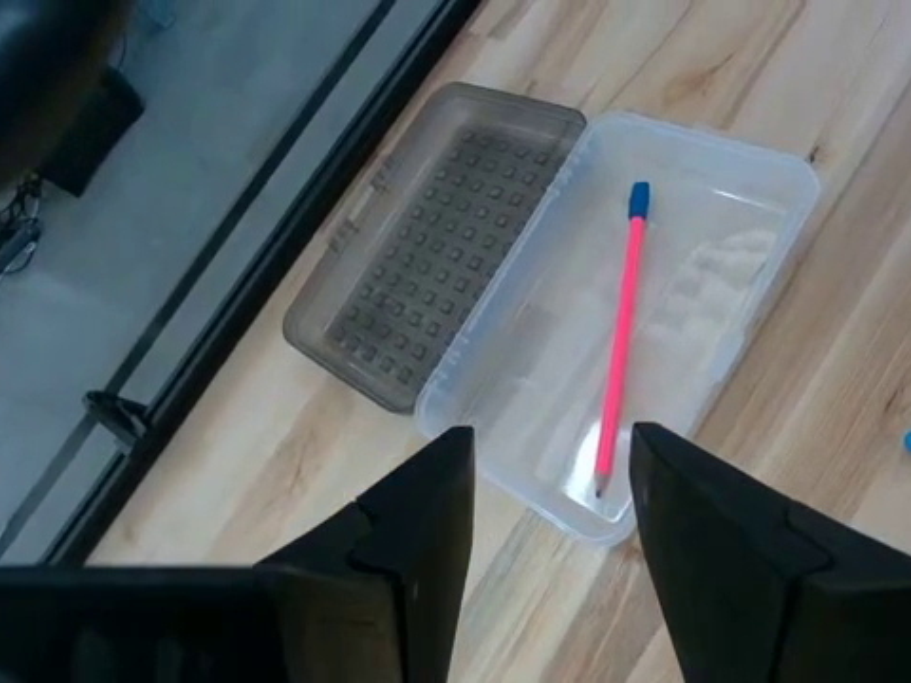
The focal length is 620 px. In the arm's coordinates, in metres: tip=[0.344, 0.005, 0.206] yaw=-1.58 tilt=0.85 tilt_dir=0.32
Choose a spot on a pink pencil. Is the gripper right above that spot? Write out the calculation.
Pink pencil: at (640, 192)
Where the gripper would land: (683, 568)
Error right in the picture ≈ 0.004 m
Error up in the picture ≈ 0.205 m
Picture right, in the arm's axes = (cos(yaw), sin(yaw)) = (cos(-1.58), sin(-1.58)) = (-0.009, -1.000)
Picture up, in the arm's axes = (-sin(yaw), cos(yaw)) = (1.000, -0.009)
Move = error right × picture right + error up × picture up = 0.004 × (-0.009, -1.000) + 0.205 × (1.000, -0.009) = (0.205, -0.006) m
Target = tip + move = (0.344, 0.005) + (0.205, -0.006) = (0.549, -0.001) m
Length of the move = √(0.205² + (-0.006)²) = 0.205 m
Lined up (within 0.02 m)? 0.205 ≥ 0.02, so no
